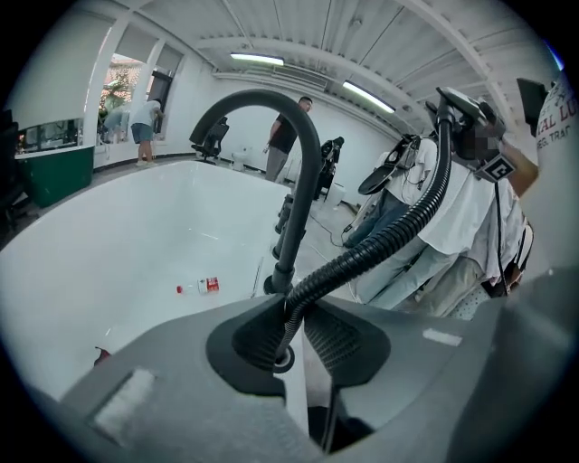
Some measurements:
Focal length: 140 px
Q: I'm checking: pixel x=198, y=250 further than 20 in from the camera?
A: Yep
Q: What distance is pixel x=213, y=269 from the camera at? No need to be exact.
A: Roughly 66 cm.
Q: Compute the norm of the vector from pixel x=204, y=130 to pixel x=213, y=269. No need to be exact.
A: Roughly 69 cm in a straight line.
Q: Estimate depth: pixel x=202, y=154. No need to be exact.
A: Depth: 242 cm.
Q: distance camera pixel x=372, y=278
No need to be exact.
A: About 90 cm from the camera.
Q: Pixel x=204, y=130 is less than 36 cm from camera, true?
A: Yep
